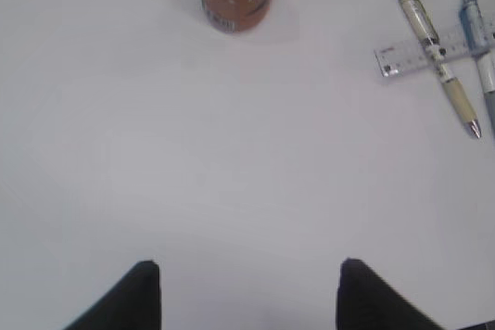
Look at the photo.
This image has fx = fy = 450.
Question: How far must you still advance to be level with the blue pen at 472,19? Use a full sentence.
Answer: Along the gripper's pointing direction, the blue pen at 472,19 lies ahead of the fingertips by 0.313 metres.

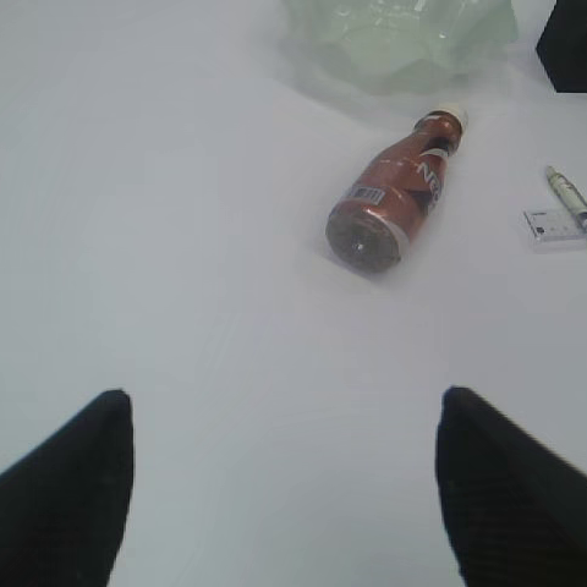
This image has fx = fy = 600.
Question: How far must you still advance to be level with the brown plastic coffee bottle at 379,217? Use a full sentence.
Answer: Along the gripper's pointing direction, the brown plastic coffee bottle at 379,217 lies ahead of the fingertips by 0.269 metres.

